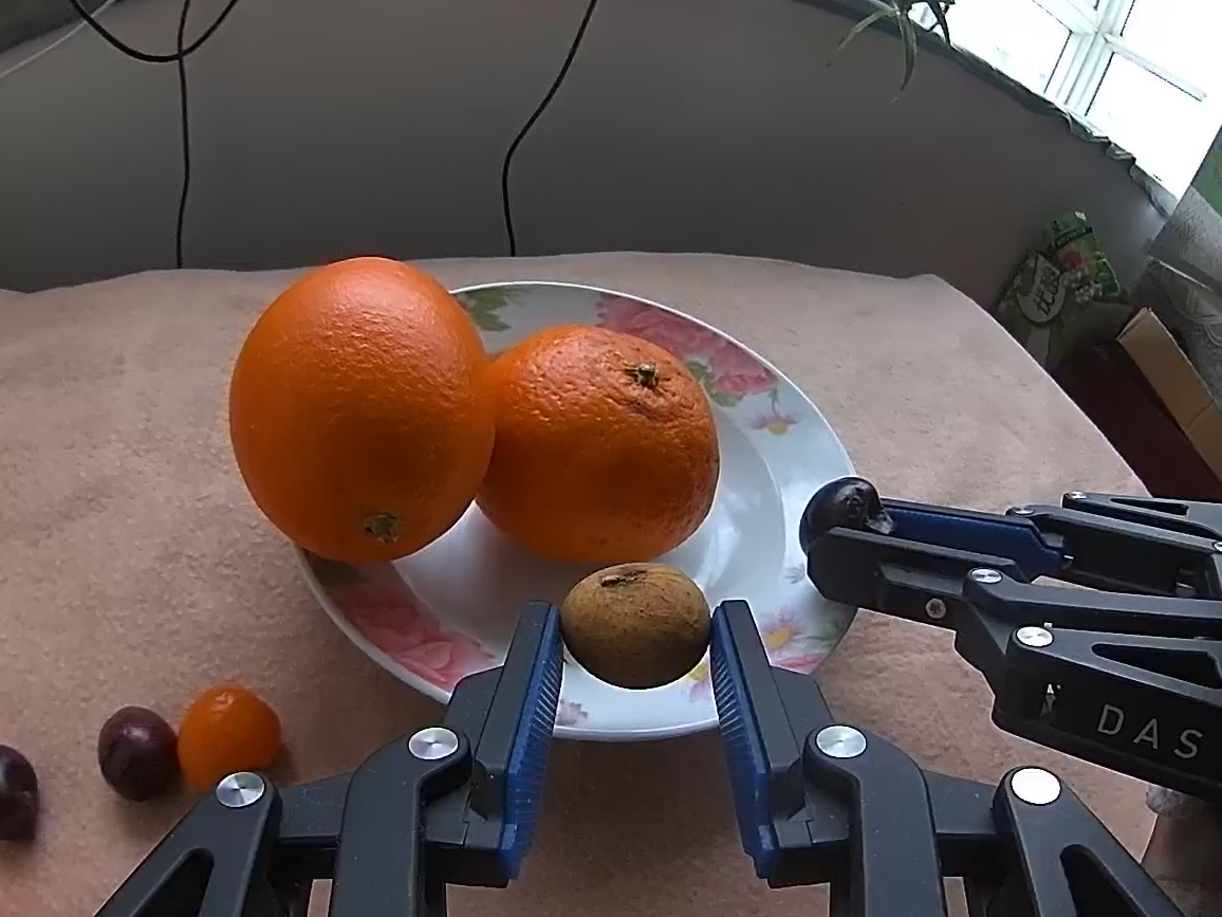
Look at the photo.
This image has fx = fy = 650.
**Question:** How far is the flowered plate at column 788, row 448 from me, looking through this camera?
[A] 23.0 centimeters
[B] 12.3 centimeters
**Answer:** A

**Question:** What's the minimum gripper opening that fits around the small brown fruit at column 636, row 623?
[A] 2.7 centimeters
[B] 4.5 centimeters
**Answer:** A

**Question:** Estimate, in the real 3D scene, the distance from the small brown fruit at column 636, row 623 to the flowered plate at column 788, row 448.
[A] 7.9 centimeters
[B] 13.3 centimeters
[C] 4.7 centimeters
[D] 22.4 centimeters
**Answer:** B

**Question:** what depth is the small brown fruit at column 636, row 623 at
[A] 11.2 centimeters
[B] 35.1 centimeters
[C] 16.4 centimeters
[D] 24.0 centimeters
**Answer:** A

